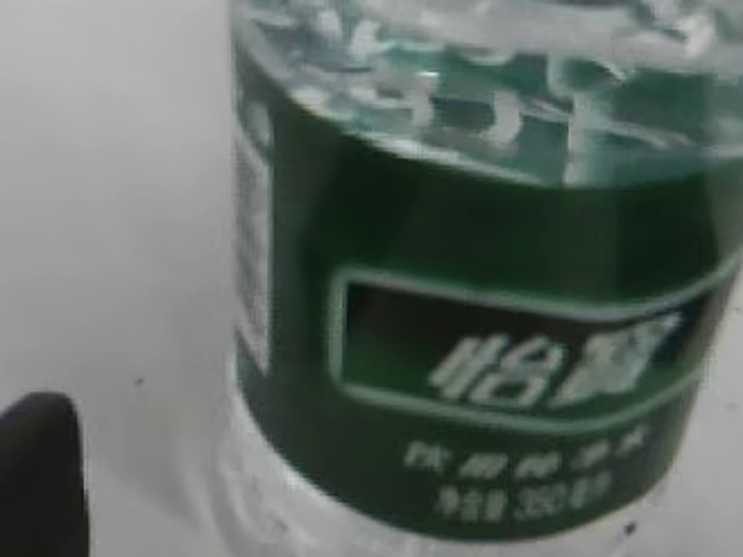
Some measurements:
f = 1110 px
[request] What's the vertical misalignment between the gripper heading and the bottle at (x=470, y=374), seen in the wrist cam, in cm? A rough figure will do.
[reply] up 2
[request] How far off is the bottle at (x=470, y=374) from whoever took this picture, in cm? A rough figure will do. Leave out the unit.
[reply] 10
